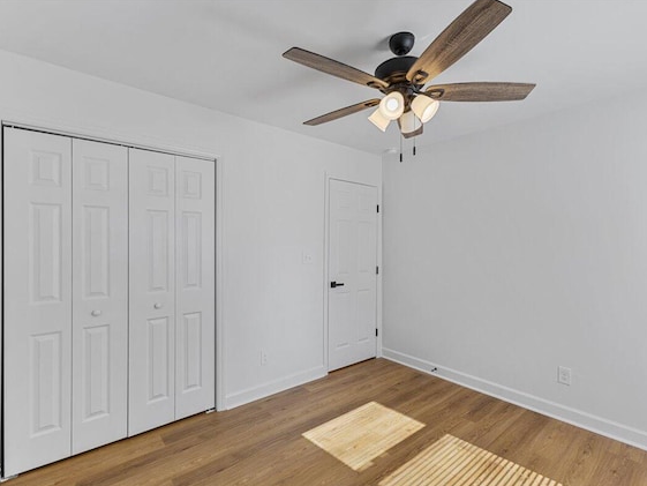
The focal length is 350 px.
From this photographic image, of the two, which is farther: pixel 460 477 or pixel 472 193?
pixel 472 193

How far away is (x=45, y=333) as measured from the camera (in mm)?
2108

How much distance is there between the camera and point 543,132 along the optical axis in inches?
108

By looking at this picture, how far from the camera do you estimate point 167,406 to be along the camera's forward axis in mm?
2566

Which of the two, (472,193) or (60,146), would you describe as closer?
(60,146)

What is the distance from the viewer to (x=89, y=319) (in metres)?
2.25

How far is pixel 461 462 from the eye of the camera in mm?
2124

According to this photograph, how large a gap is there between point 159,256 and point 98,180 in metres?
0.63

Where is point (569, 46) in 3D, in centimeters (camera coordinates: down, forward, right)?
(-104, 181, 130)

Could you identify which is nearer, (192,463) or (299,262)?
(192,463)

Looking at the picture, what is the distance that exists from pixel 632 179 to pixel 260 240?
2792 millimetres

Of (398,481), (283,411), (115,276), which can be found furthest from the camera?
(283,411)

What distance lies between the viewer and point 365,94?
2.40 metres

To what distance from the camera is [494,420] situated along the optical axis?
2616 millimetres

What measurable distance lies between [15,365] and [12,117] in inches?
55.2

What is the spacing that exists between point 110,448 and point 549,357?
3.25m

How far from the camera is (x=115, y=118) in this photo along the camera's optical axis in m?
2.32

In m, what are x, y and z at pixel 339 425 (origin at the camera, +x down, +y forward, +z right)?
(1.35, 2.57, 0.12)

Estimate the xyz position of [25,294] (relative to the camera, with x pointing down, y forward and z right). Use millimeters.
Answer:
(299, 2047, -1720)

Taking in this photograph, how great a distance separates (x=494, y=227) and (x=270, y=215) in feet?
6.57

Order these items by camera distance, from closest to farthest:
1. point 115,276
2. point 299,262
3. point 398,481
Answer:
point 398,481, point 115,276, point 299,262

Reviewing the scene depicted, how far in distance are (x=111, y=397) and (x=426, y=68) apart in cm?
271

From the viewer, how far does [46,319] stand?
6.93 ft
